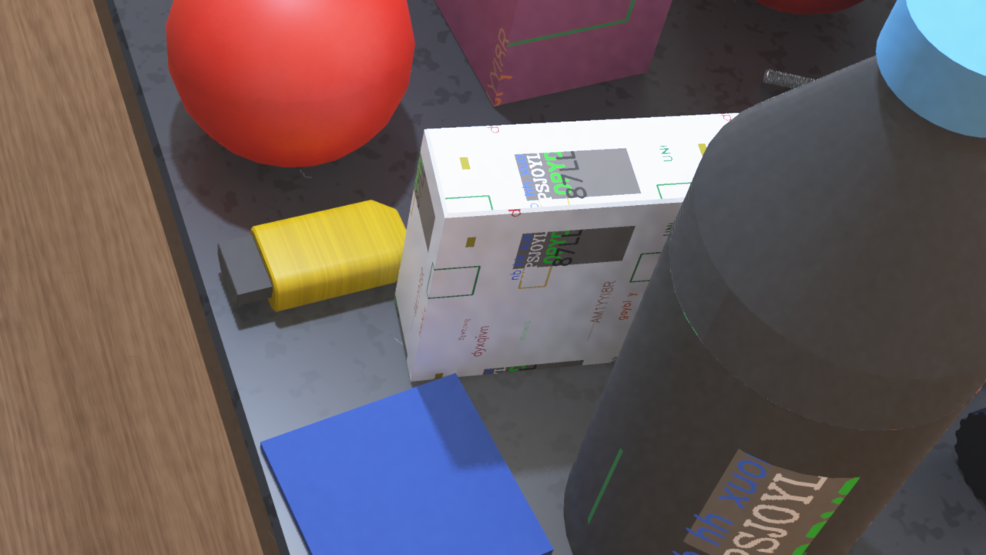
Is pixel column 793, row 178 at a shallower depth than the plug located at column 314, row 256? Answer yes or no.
yes
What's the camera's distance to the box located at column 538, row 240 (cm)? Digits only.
34.9
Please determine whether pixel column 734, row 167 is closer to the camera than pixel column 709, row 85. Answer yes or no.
yes
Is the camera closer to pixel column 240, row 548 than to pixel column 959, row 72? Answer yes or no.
no
